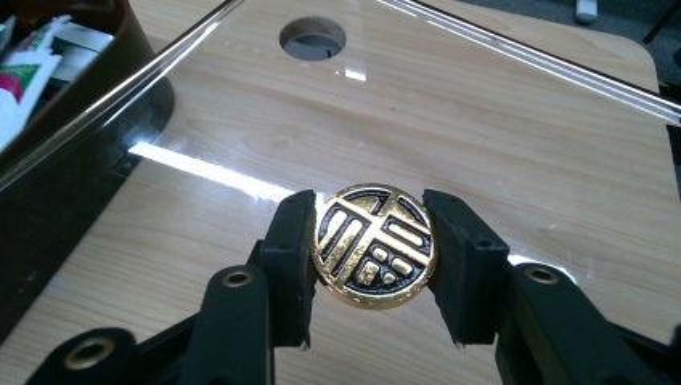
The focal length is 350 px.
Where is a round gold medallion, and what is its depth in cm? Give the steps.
Pixel: (375, 257)
Opposite edges: (375, 185), (375, 308)
Apparent size = 308 - 185 = 123 px
Physical size: about 3.2 cm
Distance from the camera = focal length * physical size / apparent size = 350 * 3.2 / 123 = 9.1 cm
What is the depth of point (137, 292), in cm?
17.1
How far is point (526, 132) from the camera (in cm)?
22.5
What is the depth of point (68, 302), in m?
0.167
